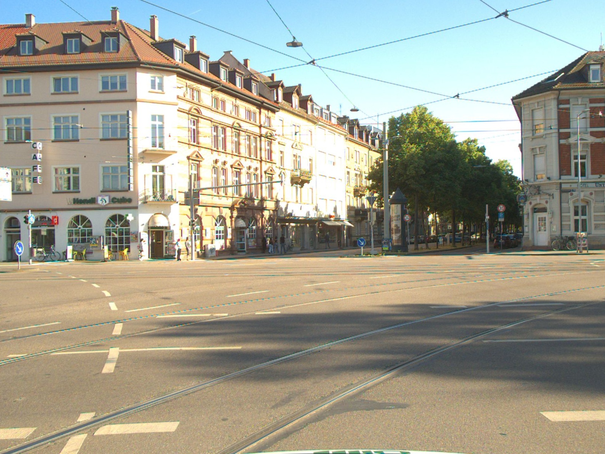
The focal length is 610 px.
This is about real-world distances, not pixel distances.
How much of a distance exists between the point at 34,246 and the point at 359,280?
37.9 meters

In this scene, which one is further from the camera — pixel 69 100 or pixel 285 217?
pixel 285 217

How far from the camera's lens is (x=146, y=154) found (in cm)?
4765

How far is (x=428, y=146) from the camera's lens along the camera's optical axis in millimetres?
57431

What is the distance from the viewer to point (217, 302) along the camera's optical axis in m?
13.6

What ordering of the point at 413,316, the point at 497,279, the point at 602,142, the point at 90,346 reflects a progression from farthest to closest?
1. the point at 602,142
2. the point at 497,279
3. the point at 413,316
4. the point at 90,346

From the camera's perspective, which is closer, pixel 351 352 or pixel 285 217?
pixel 351 352

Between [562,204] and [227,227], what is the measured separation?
28778 millimetres

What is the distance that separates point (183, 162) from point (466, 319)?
42218mm

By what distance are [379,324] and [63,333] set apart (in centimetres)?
502

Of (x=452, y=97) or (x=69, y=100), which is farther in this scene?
(x=69, y=100)

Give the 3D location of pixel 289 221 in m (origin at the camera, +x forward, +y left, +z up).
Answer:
(68.18, 1.45, 0.59)

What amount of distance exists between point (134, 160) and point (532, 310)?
41032mm

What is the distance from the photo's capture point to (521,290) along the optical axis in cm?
1409

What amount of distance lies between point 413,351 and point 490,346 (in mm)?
1012

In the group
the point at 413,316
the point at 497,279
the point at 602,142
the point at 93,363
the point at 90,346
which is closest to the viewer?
the point at 93,363

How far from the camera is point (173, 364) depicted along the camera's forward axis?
7091mm

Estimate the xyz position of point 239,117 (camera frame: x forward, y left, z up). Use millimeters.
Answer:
(58565, 6020, 9935)

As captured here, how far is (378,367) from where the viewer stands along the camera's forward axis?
6743mm

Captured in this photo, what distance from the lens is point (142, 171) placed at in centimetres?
4746

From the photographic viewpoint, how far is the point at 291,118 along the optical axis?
228 feet

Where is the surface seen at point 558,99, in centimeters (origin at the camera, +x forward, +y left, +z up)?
(4394, -1877, 890)

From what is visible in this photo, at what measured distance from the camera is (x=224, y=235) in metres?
56.5
